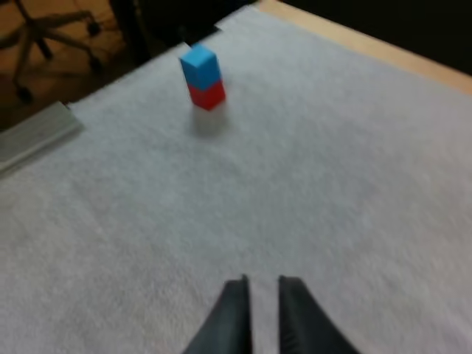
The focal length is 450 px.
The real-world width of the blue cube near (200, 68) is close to 2 in.
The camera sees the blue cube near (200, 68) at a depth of 24 in.
